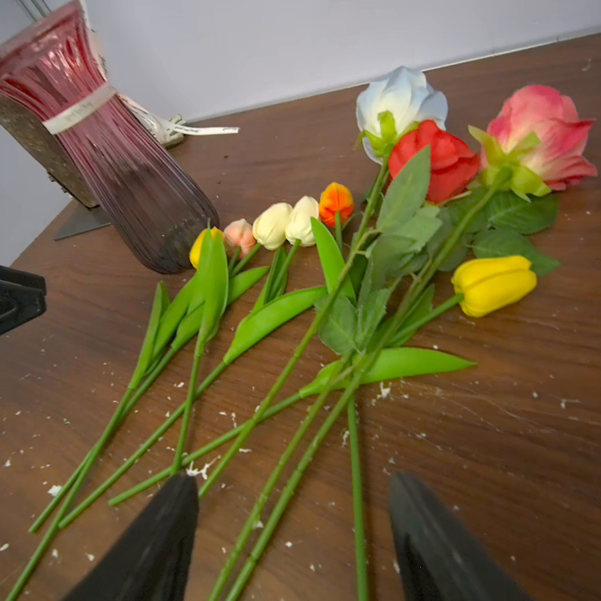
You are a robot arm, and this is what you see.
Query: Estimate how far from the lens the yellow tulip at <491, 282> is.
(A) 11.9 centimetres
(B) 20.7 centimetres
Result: B
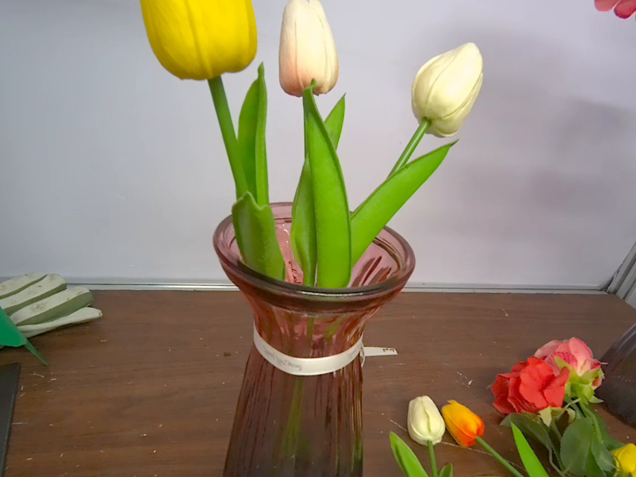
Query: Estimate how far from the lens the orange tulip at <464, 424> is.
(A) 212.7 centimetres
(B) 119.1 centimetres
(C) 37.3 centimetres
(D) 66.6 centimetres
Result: C
